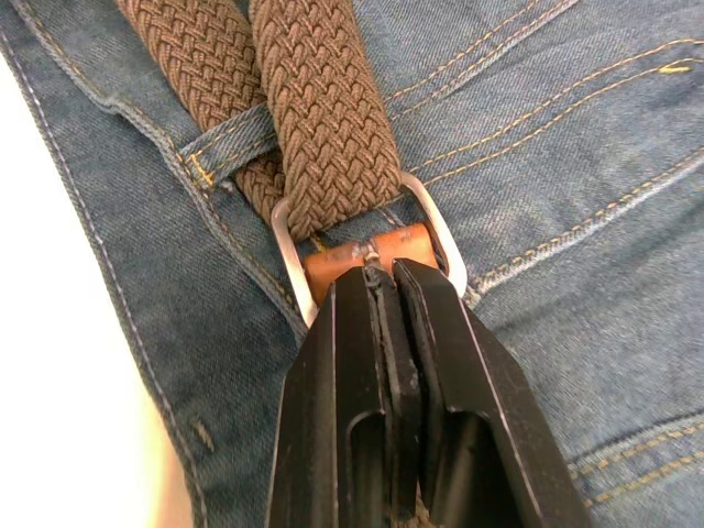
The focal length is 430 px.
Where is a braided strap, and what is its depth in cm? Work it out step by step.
Location: (336, 138)
Endpoints: (274, 119), (380, 99)
Apparent size = sqrt((380 - 274)^2 + (119 - 99)^2) = 108 px
Real size ≈ 3.0 cm
Depth = focal length * real size / apparent size = 430 * 3.0 / 108 = 11.9 cm
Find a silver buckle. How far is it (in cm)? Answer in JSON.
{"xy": [438, 230], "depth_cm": 11.7}
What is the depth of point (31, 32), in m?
0.141
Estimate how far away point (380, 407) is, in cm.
5.6
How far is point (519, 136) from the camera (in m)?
0.137
